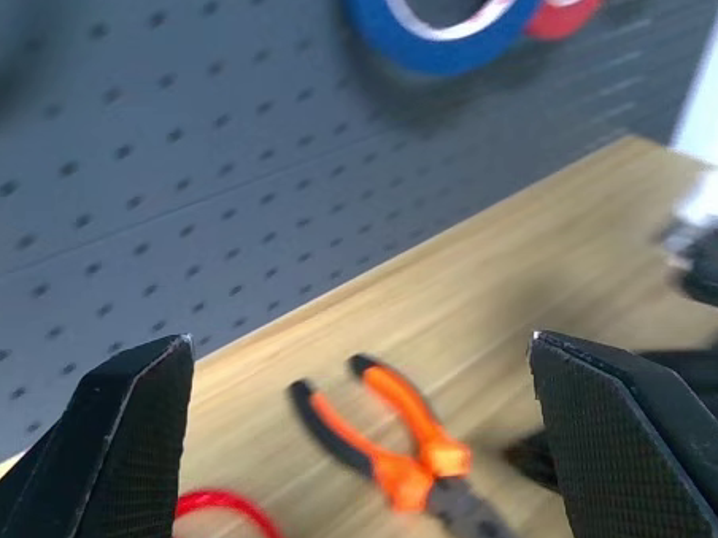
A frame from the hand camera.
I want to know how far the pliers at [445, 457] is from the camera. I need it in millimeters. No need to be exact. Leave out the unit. 279
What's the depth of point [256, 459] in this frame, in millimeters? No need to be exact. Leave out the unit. 284
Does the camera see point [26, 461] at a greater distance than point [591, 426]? no
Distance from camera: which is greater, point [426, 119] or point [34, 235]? point [426, 119]
